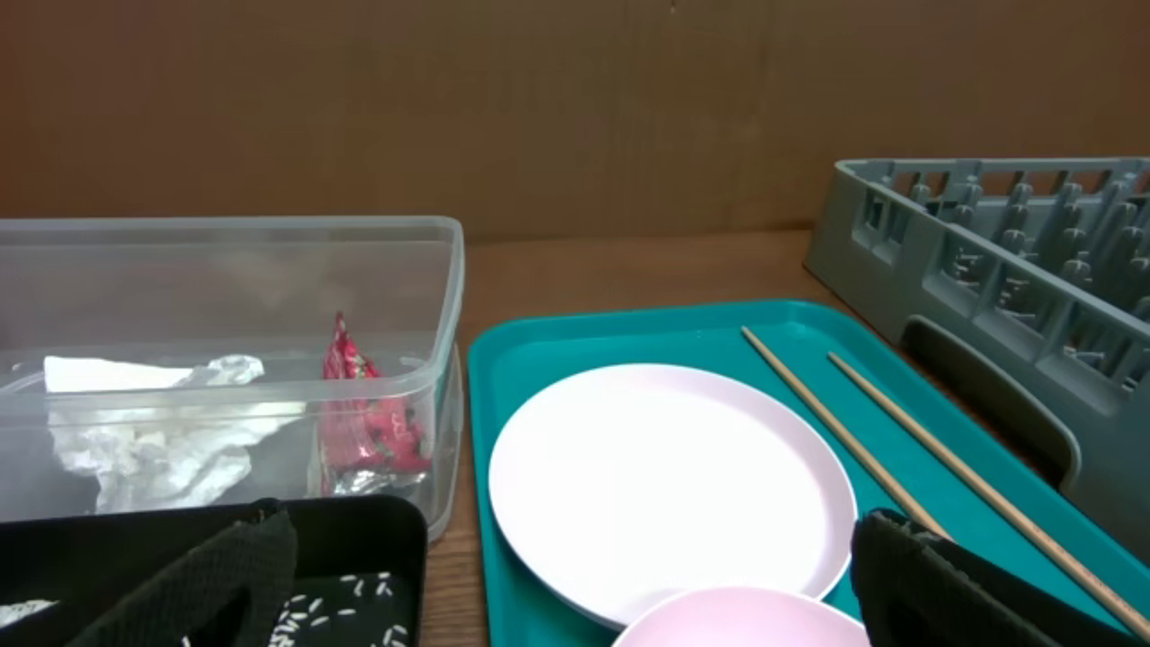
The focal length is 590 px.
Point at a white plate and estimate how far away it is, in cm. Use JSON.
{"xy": [672, 491], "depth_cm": 31.3}
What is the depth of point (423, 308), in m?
0.40
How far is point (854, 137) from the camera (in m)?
0.62
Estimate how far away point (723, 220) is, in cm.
63.9
